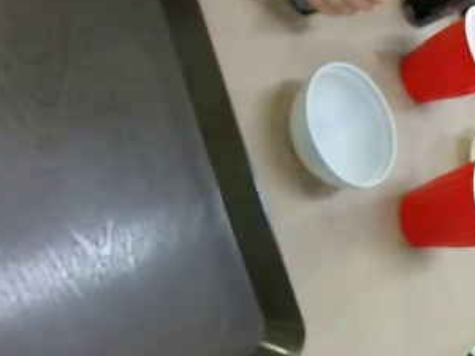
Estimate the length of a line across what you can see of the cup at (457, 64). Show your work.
Actual size ≈ 8.0 cm
Edges: (452, 24), (461, 96)
Apparent size = √((461 - 452)² + (96 - 24)²) = 73 px
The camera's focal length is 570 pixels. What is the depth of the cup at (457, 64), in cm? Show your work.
Distance from the camera = focal length × actual size / apparent size = 570 × 8.0 / 73 = 62.5 cm
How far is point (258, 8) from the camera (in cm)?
53.6
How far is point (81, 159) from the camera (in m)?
0.383
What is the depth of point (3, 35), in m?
0.354
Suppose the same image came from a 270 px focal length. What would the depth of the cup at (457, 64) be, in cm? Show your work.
Distance from the camera = focal length × actual size / apparent size = 270 × 8.0 / 73 = 29.6 cm
